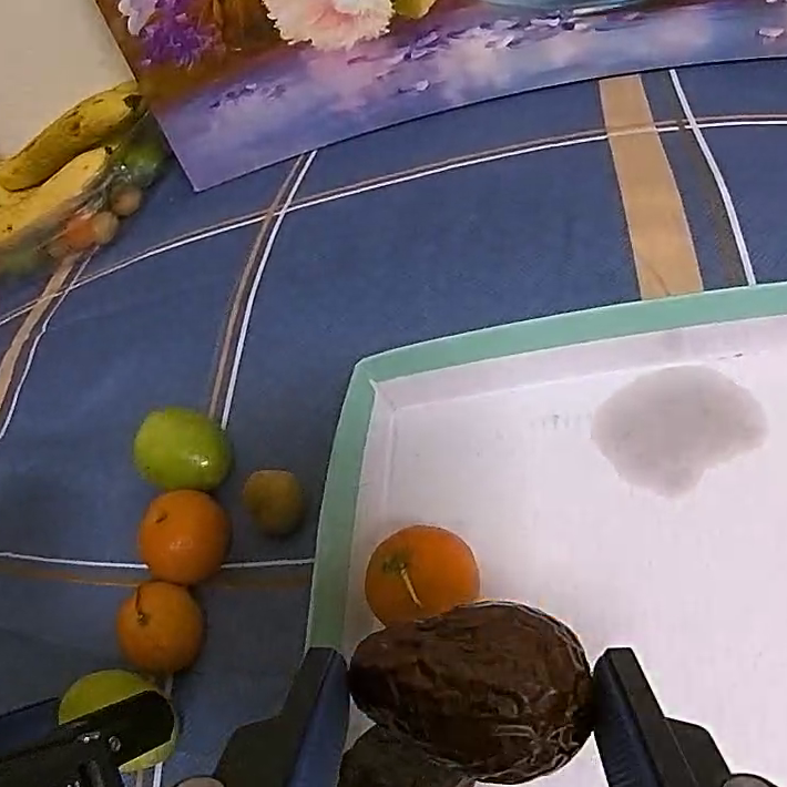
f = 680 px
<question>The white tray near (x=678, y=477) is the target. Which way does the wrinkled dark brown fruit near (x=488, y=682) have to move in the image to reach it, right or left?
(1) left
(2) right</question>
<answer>2</answer>
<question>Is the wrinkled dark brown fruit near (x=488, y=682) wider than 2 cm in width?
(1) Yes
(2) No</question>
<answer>1</answer>
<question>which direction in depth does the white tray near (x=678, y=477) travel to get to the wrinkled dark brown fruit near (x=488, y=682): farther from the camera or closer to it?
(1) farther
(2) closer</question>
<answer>2</answer>
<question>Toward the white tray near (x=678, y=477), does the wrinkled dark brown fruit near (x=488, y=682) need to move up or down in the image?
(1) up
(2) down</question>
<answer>1</answer>
